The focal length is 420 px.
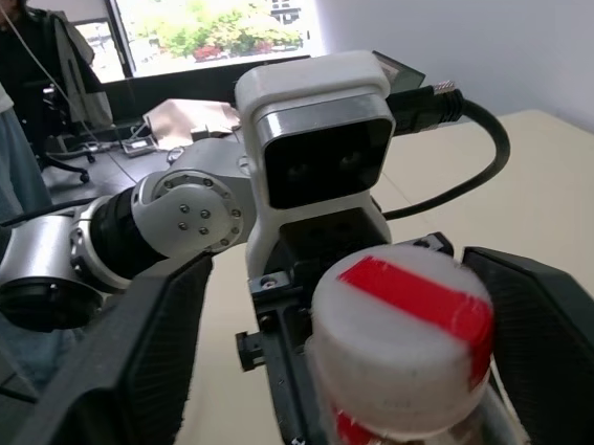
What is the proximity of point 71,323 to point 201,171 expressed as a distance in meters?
0.134

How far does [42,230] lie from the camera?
0.880ft

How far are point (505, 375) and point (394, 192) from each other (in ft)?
1.746

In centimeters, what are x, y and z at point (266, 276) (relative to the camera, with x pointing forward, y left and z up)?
(14.8, 1.1, -1.9)

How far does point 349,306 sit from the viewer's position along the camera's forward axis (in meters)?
0.085

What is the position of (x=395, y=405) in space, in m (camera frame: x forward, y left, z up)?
(0.076, -0.018, -0.034)

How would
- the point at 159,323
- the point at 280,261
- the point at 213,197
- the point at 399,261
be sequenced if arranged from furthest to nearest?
the point at 213,197
the point at 280,261
the point at 399,261
the point at 159,323

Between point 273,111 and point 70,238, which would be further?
point 70,238

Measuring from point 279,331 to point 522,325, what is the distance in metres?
0.079

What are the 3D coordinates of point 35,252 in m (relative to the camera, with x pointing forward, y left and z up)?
(0.261, 0.166, -0.019)

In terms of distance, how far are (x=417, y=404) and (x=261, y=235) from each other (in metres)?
0.100

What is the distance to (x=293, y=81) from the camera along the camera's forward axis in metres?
0.123

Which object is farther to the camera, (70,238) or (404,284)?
(70,238)

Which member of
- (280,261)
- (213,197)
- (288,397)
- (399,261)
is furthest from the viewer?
(213,197)

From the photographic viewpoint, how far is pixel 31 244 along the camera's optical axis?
26.4 centimetres

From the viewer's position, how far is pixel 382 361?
7.5 cm

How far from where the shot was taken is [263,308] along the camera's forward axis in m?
0.139

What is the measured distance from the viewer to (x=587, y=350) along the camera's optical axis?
61 mm

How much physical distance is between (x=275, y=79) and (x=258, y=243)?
0.226 feet

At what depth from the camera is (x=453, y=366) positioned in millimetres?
74

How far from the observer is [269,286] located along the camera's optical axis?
0.470 ft

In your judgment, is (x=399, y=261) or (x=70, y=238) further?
(x=70, y=238)

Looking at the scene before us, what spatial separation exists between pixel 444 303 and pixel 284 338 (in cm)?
6.2
